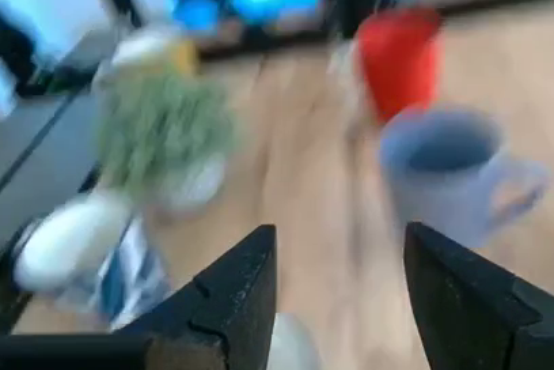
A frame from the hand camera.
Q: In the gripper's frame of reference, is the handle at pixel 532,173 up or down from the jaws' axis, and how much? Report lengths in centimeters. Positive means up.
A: -9.3
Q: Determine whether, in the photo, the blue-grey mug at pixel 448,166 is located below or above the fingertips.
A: above
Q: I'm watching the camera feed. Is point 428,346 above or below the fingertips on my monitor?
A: below
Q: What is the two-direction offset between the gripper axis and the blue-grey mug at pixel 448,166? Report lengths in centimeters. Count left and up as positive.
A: (-11.1, -7.3)
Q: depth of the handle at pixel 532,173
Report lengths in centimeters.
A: 40.8
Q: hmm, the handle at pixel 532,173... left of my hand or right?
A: right
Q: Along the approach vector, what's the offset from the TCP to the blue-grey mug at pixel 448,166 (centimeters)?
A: 24.7
